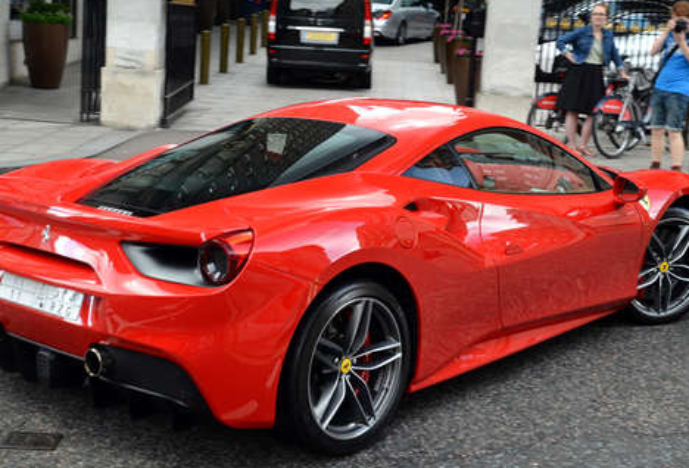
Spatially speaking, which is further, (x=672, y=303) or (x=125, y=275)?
(x=672, y=303)

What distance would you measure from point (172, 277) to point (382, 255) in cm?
80

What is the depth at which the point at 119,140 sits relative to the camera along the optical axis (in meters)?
12.0

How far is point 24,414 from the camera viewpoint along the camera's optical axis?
3.83 metres

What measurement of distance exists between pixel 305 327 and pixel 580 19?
11.5 meters

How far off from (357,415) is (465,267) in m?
0.78

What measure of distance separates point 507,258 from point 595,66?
825 centimetres

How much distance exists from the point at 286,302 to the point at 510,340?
5.14 ft

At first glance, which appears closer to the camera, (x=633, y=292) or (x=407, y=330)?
(x=407, y=330)

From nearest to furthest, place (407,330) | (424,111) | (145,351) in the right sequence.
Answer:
1. (145,351)
2. (407,330)
3. (424,111)

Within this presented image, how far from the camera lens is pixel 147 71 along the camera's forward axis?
1299 centimetres

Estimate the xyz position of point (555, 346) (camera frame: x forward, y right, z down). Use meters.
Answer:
(5.10, 1.10, 0.59)

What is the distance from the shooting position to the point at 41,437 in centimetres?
361

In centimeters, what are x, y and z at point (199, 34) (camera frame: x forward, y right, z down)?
(2692, -402, -554)

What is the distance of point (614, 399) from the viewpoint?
14.3 feet

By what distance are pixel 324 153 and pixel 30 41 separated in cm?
1361

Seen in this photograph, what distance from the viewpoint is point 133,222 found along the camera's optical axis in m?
3.26

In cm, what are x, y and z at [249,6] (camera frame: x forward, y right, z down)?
(2939, -287, -688)

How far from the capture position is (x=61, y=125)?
12.9 m

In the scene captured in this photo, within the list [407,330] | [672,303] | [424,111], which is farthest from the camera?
[672,303]

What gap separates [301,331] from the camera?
10.9ft

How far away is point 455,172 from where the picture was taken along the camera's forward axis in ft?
13.6

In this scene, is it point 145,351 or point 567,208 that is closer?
point 145,351
